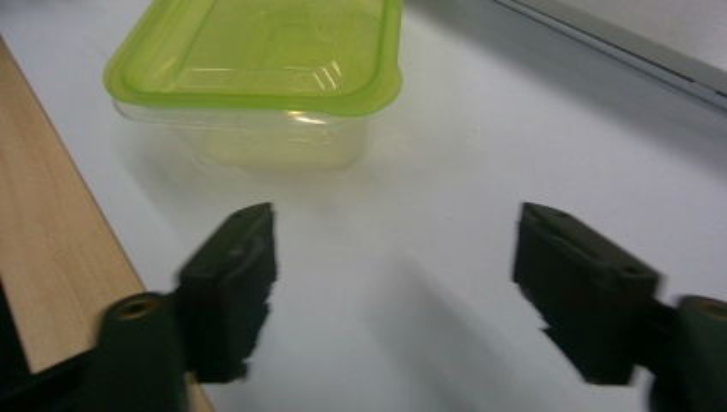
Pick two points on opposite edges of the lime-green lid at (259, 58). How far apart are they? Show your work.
Physical span ≈ 11.0 cm
Edges: (112, 58), (396, 58)
Apparent span = 396 - 112 = 284 px
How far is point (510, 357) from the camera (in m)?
0.131
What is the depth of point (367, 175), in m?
0.175
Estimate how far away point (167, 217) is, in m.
0.171
